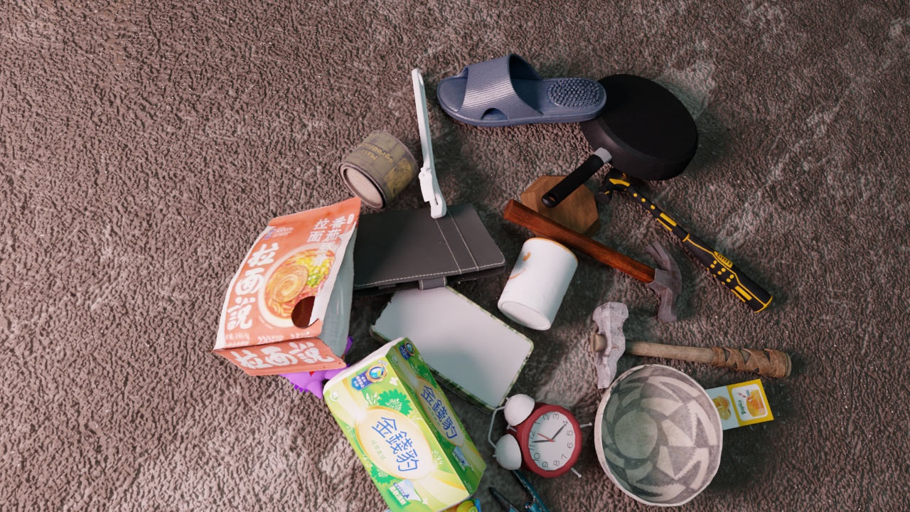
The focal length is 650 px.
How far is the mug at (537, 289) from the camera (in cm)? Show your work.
Edge pixels: (556, 242), (520, 324)
Real span ~ 12.7 cm
Apparent span = sqrt((556 - 520)**2 + (324 - 242)**2) = 90 px
Depth = focal length * real span / apparent span = 650 * 12.7 / 90 = 91.7 cm
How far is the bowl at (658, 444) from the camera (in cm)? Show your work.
Edge pixels: (658, 364), (658, 506)
Real span ~ 19.0 cm
Apparent span = 506 - 364 = 142 px
Depth = focal length * real span / apparent span = 650 * 19.0 / 142 = 87.0 cm
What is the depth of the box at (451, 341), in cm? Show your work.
Edge pixels: (390, 298), (515, 381)
Real span ~ 20.3 cm
Apparent span = sqrt((515 - 390)**2 + (381 - 298)**2) = 150 px
Depth = focal length * real span / apparent span = 650 * 20.3 / 150 = 88.0 cm
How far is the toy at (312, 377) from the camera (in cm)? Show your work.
Edge pixels: (283, 377), (352, 338)
Real span ~ 10.1 cm
Apparent span = sqrt((352 - 283)**2 + (377 - 338)**2) = 79 px
Depth = focal length * real span / apparent span = 650 * 10.1 / 79 = 83.1 cm
